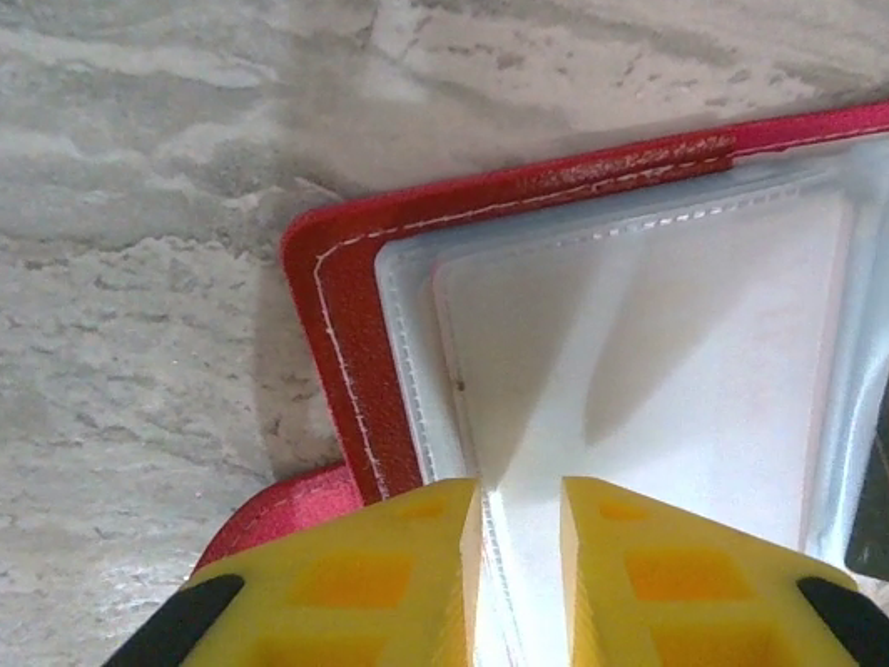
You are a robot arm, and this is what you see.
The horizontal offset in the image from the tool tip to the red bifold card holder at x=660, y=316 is 2cm to the right.
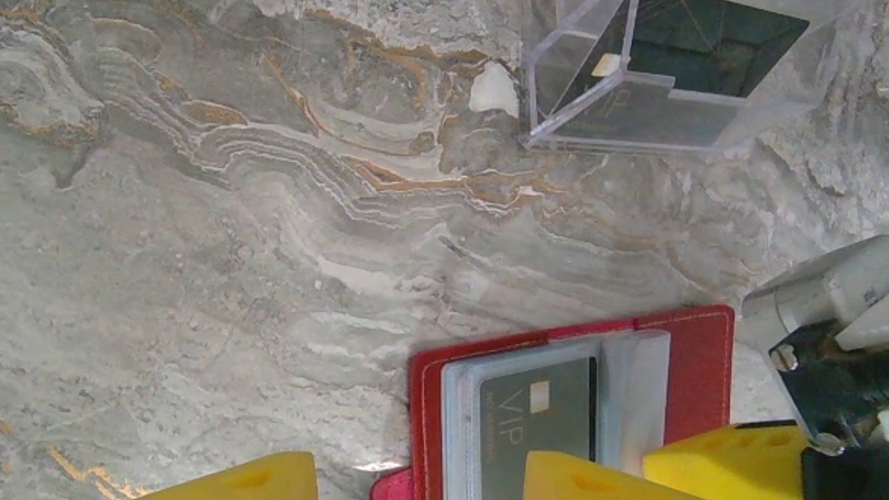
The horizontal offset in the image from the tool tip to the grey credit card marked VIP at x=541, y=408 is 4cm to the right.
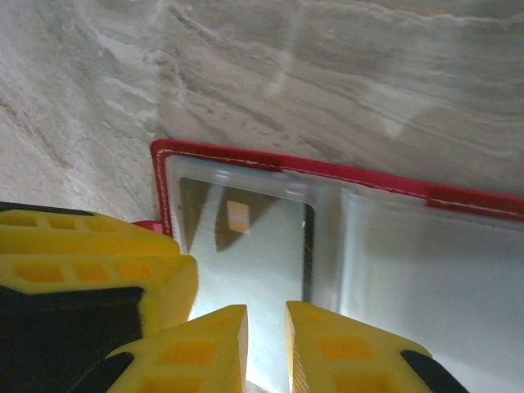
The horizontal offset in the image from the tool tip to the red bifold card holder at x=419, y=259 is 4cm to the right.
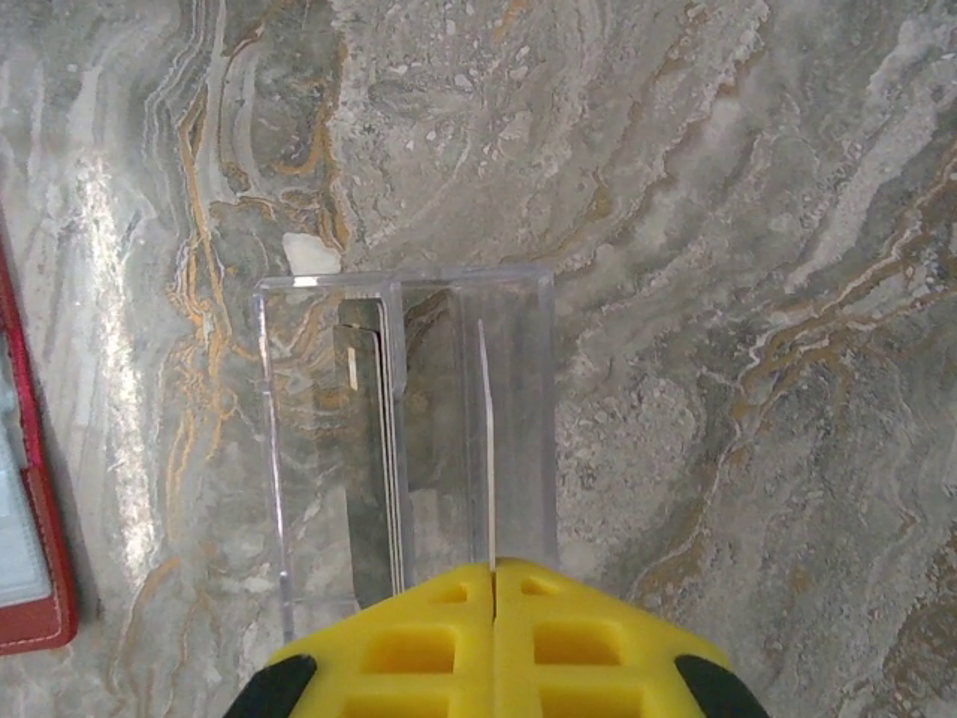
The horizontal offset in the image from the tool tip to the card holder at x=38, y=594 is 14cm to the left.
